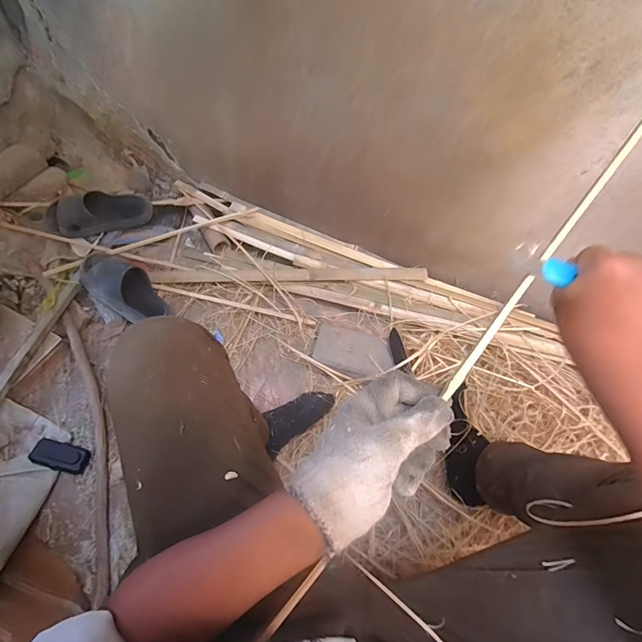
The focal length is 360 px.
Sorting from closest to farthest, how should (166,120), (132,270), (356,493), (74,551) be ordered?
1. (356,493)
2. (74,551)
3. (132,270)
4. (166,120)

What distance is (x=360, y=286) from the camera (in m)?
0.94

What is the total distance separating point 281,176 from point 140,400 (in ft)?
2.37

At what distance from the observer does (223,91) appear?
2.606ft

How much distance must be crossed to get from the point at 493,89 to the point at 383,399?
22.49 inches

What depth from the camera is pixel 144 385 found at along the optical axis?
34.1 centimetres

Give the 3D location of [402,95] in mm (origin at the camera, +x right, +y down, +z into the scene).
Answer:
(145, -406, 669)

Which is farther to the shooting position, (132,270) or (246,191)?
(246,191)

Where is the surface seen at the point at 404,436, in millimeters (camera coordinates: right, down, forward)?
(63, 88, 279)

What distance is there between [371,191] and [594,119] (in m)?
0.42

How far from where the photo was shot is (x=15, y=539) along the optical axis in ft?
2.00

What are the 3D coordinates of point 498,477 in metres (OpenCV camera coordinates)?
(0.292, 0.260, 0.621)

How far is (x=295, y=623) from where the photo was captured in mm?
347

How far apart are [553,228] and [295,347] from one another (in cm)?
58.8

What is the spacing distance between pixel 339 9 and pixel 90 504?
99.8cm

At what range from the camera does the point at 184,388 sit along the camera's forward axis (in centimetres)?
35.0

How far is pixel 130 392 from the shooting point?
1.120ft

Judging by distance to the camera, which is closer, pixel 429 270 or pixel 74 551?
pixel 74 551

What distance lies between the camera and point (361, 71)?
663 mm

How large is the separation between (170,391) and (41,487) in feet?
1.90

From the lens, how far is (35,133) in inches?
38.55

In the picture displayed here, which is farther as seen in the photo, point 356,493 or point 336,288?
point 336,288

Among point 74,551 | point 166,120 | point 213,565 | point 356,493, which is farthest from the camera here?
point 166,120
